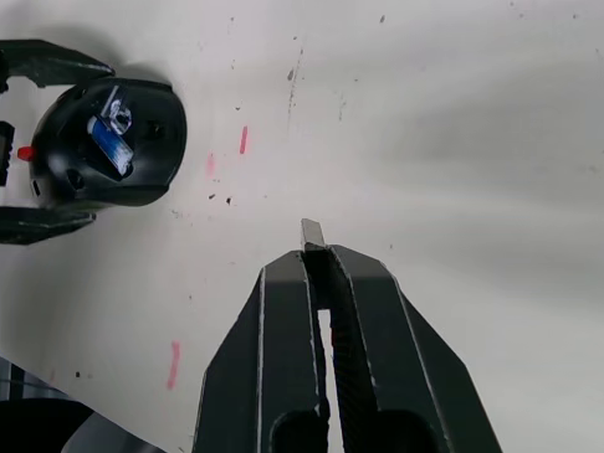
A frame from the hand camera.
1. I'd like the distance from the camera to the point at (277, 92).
19.4 centimetres
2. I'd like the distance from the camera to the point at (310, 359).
6.6 centimetres
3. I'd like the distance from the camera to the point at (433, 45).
16.1 centimetres
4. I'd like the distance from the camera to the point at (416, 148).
16.1 centimetres
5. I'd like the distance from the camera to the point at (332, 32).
18.2 centimetres
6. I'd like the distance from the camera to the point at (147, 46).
24.2 centimetres
